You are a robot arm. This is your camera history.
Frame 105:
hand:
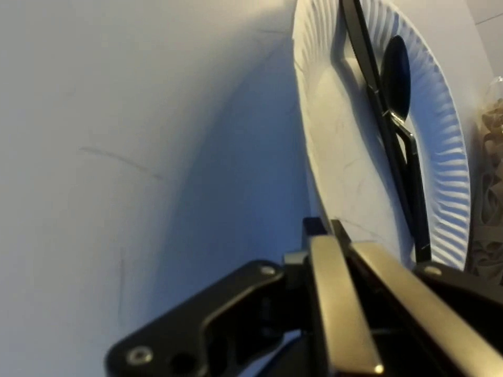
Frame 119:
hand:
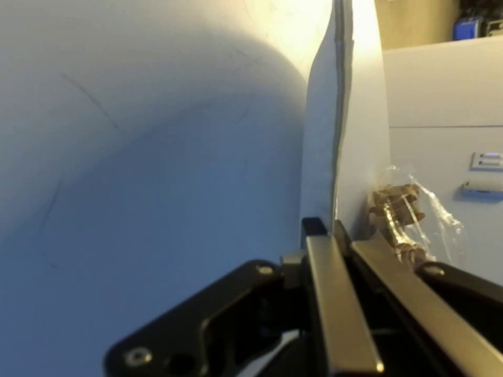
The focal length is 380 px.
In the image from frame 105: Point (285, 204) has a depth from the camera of 19.0 cm.
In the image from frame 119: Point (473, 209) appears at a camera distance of 109.5 cm.
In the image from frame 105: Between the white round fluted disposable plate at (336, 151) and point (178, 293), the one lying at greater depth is the white round fluted disposable plate at (336, 151).
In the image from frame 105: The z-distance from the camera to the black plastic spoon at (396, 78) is 24.0 cm.
